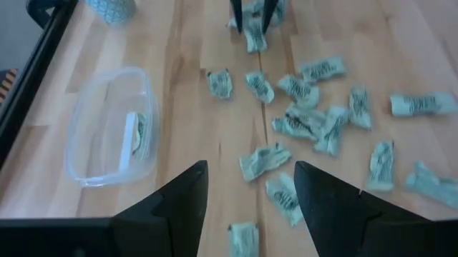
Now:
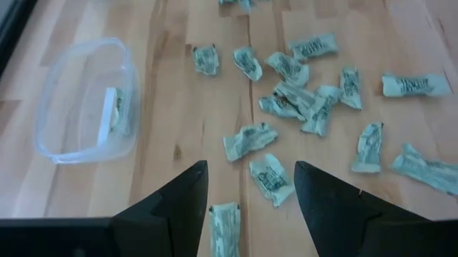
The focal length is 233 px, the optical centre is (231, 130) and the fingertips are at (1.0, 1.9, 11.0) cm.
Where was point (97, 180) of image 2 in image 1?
[120, 202]
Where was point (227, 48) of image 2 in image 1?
[239, 72]
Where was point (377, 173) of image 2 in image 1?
[391, 191]
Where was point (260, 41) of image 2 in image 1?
[271, 64]
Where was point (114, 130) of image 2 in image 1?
[136, 154]
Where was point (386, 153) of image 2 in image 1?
[399, 171]
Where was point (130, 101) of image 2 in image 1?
[150, 124]
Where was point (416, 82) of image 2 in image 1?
[424, 100]
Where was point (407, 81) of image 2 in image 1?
[415, 99]
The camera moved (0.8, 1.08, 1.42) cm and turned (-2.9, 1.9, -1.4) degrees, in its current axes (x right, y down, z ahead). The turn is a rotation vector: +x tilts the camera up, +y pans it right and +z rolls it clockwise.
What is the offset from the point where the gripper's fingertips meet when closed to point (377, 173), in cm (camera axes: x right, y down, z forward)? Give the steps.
In image 1: (391, 191)
Lens distortion: small
Without the rotation = (391, 191) rotated by (2.9, -1.9, 1.4) degrees = (377, 181)
Shift in y = 181 - 173 = 8 px, too small to triangulate
Depth by eye: about 21.6 cm
Right of the camera: about 13.8 cm
Down from the camera: about 4.0 cm
Offset = (right, down, depth) - fingertips = (13.8, 4.0, 21.6) - (1.0, 1.9, 11.0) = (12.8, 2.1, 10.6) cm
Would the fingertips close on that exact spot? no
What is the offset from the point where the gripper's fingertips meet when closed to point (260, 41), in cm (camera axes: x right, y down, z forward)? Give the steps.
In image 1: (271, 64)
Lens distortion: small, but there's too little parallax to triangulate reliably
Depth by eye: about 29.7 cm
Right of the camera: about 3.8 cm
Down from the camera: about -11.6 cm
Offset = (right, down, depth) - fingertips = (3.8, -11.6, 29.7) - (1.0, 1.9, 11.0) = (2.8, -13.5, 18.7) cm
Would the fingertips close on that exact spot? no
